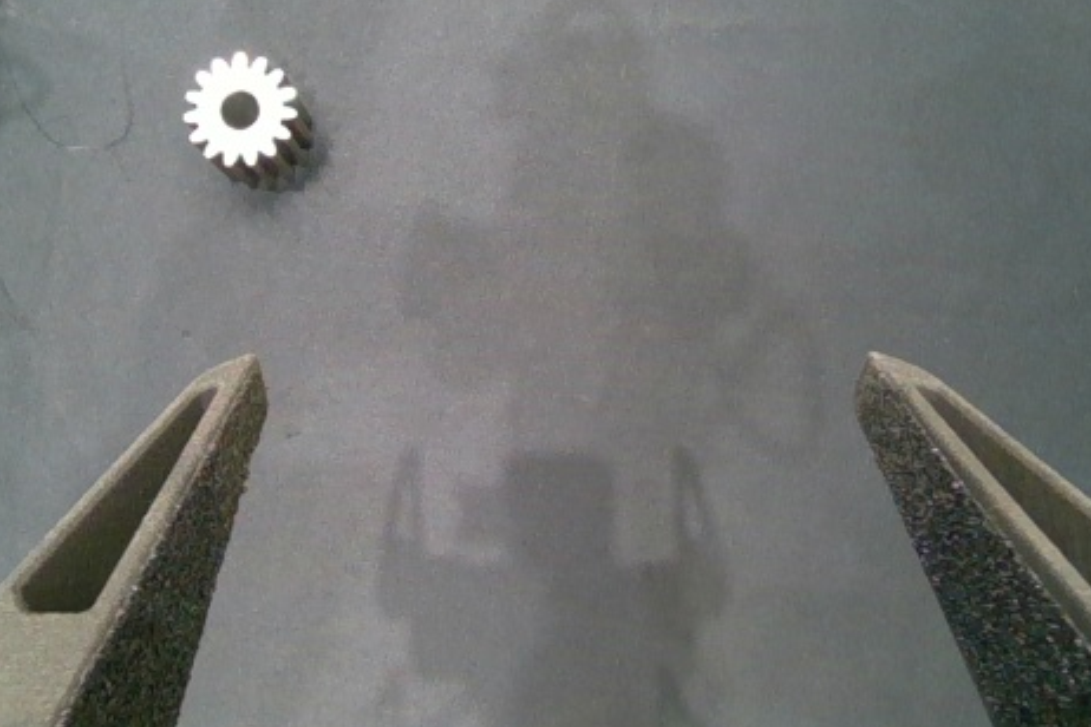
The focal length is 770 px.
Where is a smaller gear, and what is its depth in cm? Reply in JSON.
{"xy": [251, 126], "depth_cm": 29.3}
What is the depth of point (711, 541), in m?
0.294
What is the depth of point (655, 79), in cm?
30.1
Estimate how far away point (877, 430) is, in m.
0.120
